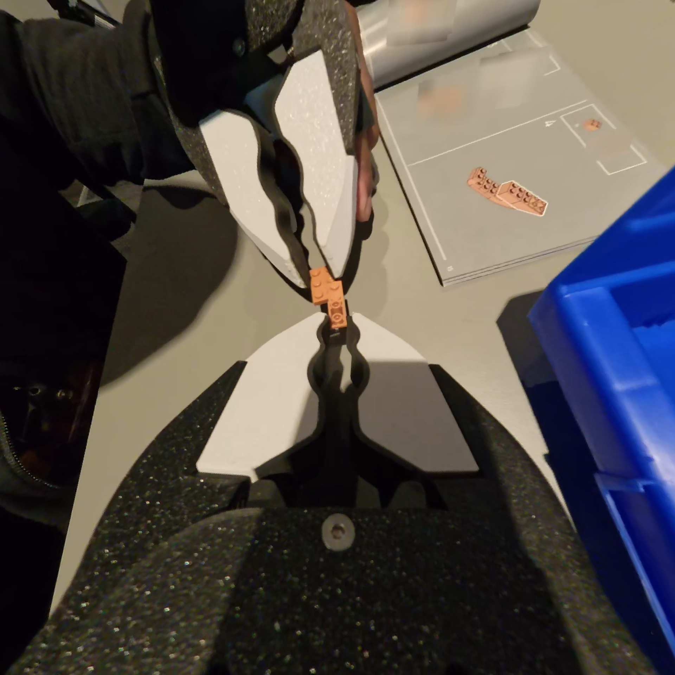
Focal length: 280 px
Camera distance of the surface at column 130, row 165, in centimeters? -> 26.7 centimeters
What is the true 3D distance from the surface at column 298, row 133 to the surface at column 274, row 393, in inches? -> 4.6 inches
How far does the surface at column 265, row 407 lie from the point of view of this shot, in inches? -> 3.1 inches
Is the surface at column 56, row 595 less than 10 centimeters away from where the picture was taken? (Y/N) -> N
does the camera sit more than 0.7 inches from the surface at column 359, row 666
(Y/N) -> Y
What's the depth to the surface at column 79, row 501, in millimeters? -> 173 millimeters
